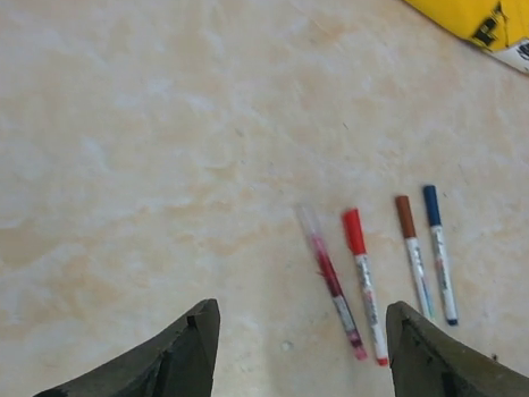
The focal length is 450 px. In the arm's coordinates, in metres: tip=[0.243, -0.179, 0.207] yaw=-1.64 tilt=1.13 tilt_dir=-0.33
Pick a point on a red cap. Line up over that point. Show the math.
Red cap: pixel (350, 218)
Spot straight below the gripper: (181, 328)
Offset right in the image ≈ 0.139 m
Offset up in the image ≈ 0.097 m
Image right, in the arm's axes = (cos(yaw), sin(yaw)) = (cos(-1.64), sin(-1.64)) = (-0.069, -0.998)
Image up, in the arm's axes = (-sin(yaw), cos(yaw)) = (0.998, -0.069)
Move = offset right × image right + offset up × image up = 0.139 × (-0.069, -0.998) + 0.097 × (0.998, -0.069) = (0.087, -0.145) m
Goal = tip + move = (0.243, -0.179) + (0.087, -0.145) = (0.330, -0.324) m
Length of the move = √(0.087² + (-0.145)²) = 0.169 m
Lined up before moving (within 0.02 m)? 0.169 ≥ 0.02, so no
